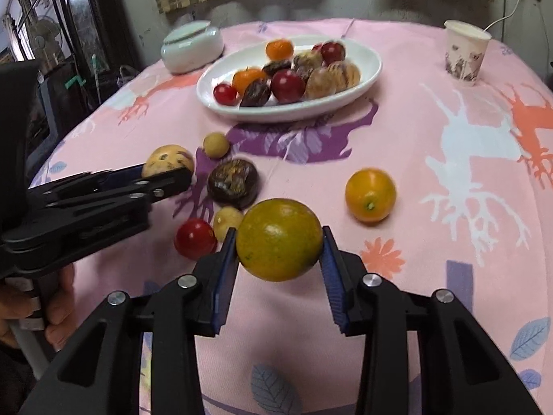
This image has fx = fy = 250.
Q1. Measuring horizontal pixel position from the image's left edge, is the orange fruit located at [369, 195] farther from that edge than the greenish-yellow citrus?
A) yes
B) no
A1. A

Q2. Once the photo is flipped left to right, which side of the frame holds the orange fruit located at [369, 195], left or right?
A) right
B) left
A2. B

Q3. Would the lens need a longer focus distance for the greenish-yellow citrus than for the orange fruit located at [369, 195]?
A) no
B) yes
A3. A

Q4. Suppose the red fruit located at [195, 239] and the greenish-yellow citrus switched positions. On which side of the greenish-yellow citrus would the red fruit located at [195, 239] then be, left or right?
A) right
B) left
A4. A

